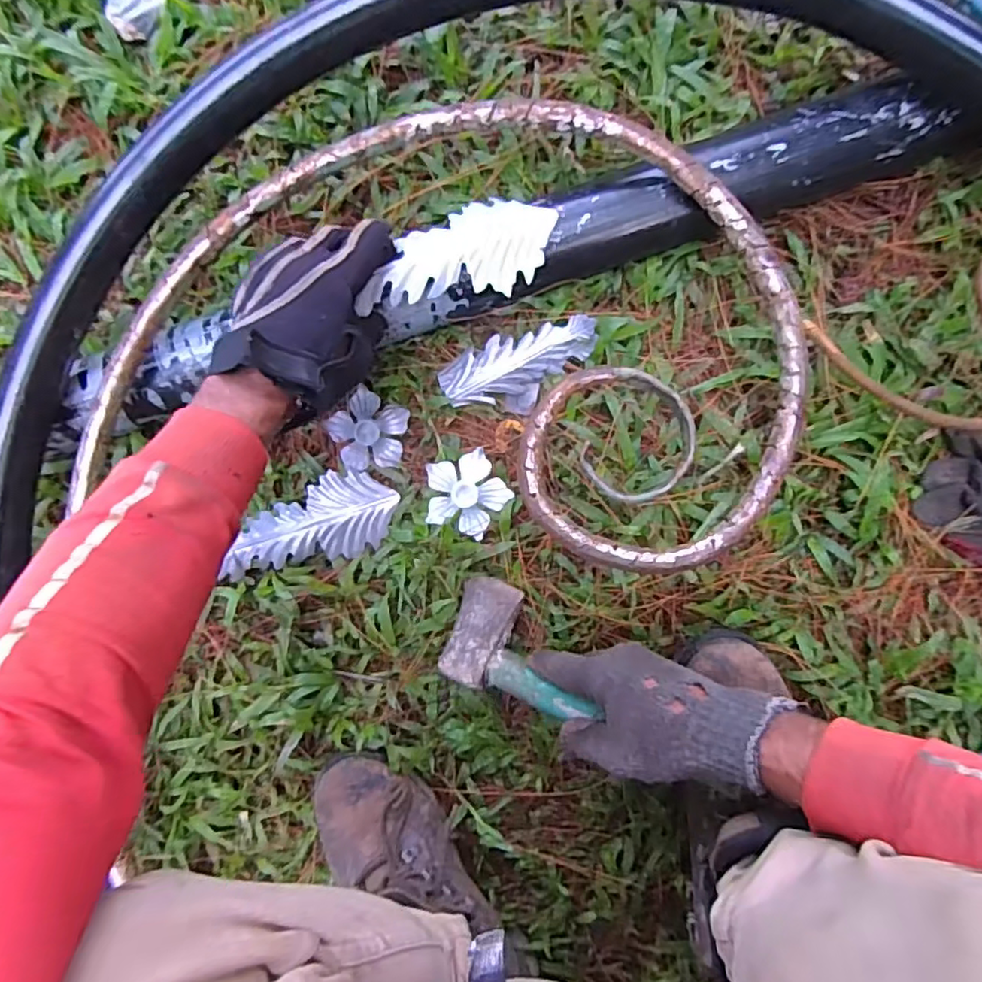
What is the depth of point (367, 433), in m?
0.560
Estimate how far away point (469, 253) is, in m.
0.474
